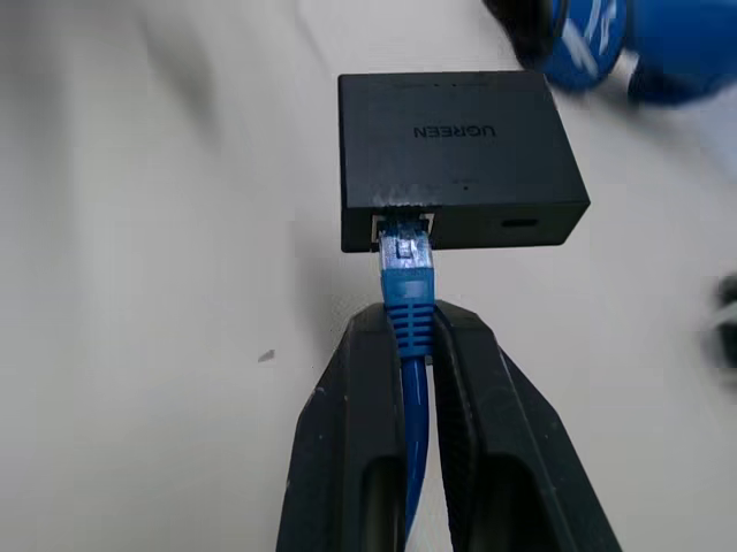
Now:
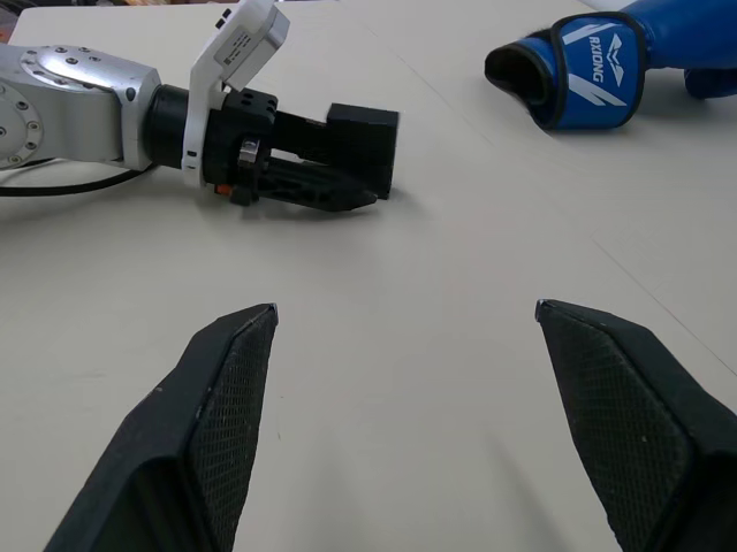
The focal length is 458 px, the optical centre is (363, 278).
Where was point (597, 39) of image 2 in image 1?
out of view
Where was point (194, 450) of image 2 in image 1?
on the gripper
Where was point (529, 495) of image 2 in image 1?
hidden
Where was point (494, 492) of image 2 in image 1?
hidden
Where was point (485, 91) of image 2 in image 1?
[475, 11]
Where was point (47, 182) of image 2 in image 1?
out of view
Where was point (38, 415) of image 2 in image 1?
out of view
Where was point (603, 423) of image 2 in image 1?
on the gripper
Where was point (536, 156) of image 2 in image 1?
hidden
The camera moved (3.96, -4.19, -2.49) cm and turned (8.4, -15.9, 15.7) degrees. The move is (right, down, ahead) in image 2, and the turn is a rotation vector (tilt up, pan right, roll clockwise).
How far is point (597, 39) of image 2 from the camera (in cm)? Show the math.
Same point in image 1: out of view, so can't triangulate
Depth by eye ≈ 38.3 cm
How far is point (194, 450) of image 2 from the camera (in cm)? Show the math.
Same point in image 1: it moves with the camera, so can't triangulate
Depth by eye ≈ 5.9 cm
